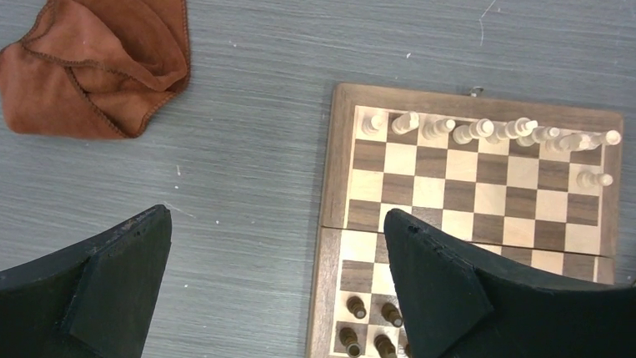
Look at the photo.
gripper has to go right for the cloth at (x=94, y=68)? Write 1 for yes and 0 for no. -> 0
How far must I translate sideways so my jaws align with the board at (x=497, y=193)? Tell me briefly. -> 8.4 in to the right or so.
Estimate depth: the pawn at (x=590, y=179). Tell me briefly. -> Its depth is about 13.3 in.
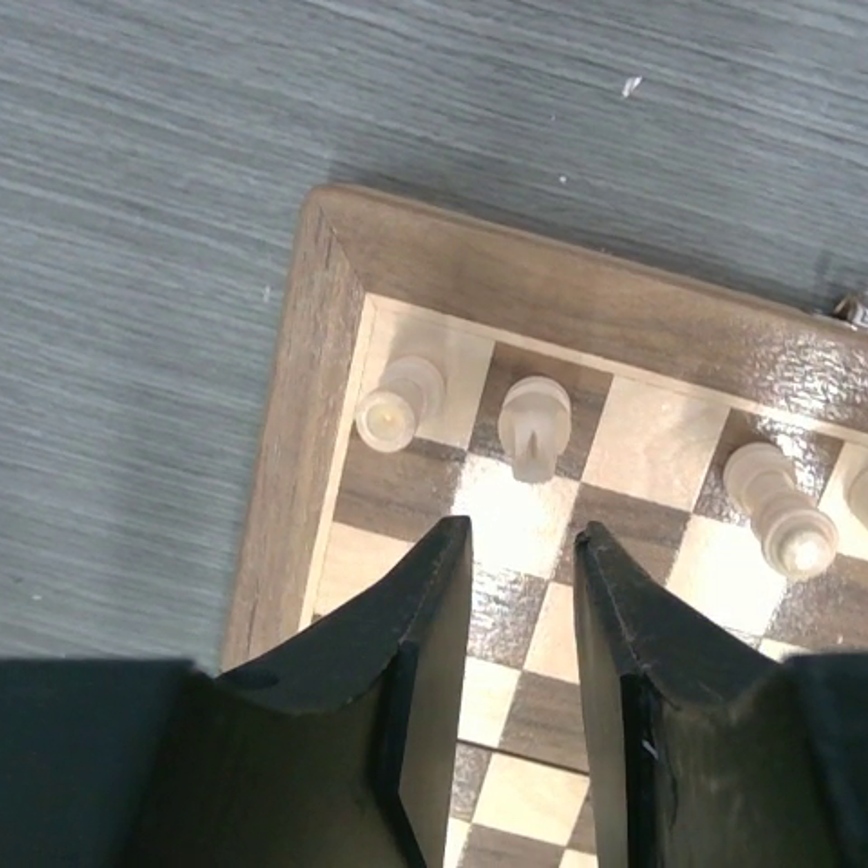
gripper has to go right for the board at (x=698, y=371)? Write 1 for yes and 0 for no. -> 1
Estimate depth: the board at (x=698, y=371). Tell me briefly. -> Its depth is about 7.6 in.
